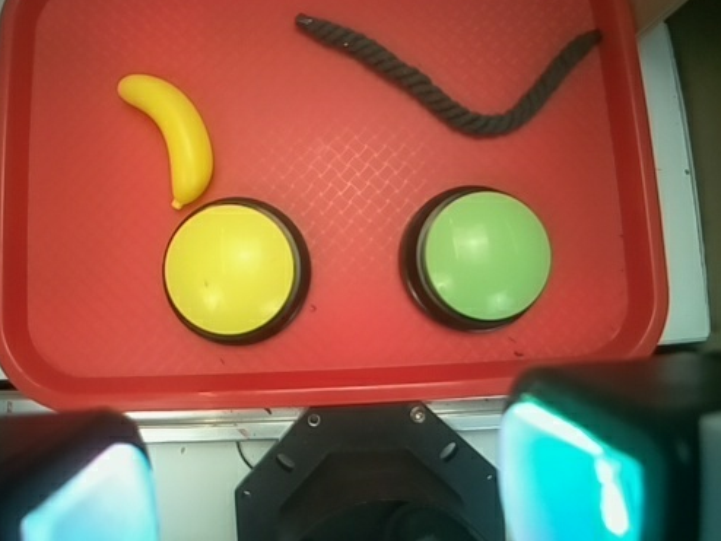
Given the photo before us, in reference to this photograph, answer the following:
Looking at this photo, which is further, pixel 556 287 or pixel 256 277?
pixel 556 287

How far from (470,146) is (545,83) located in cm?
6.7

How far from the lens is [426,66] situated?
31.4 centimetres

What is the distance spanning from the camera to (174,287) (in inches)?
10.16

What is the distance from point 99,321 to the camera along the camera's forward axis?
0.284 meters

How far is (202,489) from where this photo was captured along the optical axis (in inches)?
11.32

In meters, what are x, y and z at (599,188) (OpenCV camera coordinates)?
(0.157, -0.053, 0.318)

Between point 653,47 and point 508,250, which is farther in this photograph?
point 653,47

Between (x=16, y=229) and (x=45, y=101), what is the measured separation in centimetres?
8.7

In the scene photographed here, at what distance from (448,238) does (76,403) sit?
23.6cm

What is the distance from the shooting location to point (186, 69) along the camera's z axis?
0.301 metres

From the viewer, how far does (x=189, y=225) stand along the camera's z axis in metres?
0.258

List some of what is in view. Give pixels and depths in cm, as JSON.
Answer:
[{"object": "yellow-topped button", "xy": [232, 271], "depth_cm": 25.6}, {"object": "red tray", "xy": [324, 349], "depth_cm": 29.3}, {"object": "yellow banana", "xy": [177, 131], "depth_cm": 27.9}, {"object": "pale green button", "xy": [485, 255], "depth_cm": 27.1}]

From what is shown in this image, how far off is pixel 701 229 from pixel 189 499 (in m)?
0.386

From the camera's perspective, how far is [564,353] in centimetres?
30.7

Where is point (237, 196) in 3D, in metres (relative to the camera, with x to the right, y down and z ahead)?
(-0.077, -0.046, 0.296)

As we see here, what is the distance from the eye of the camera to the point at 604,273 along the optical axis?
0.314m
